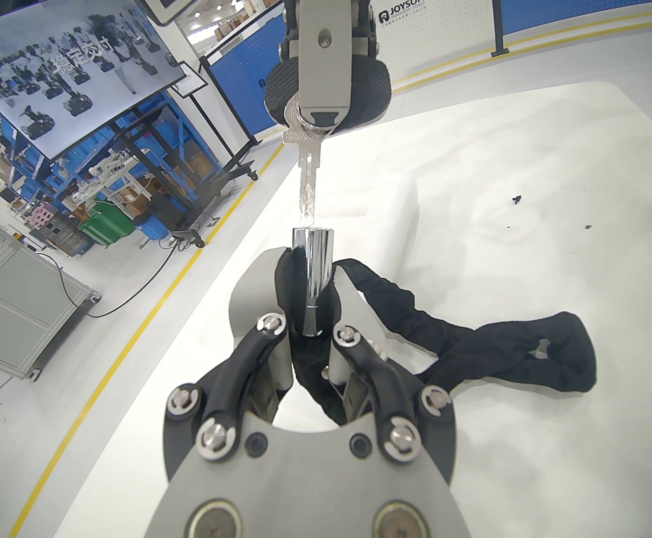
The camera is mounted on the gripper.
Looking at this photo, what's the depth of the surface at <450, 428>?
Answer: From the viewpoint of this photo, the surface at <450, 428> is 0.07 m away.
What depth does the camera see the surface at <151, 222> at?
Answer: From where the picture was taken, the surface at <151, 222> is about 2.62 m away.
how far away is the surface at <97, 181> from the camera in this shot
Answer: The z-distance from the camera to the surface at <97, 181> is 2.20 m.
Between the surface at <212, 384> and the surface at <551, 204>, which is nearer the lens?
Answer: Comparing the surface at <551, 204> and the surface at <212, 384>, the smaller distance from the camera belongs to the surface at <212, 384>.
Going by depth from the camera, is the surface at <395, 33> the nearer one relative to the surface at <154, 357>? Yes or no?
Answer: no
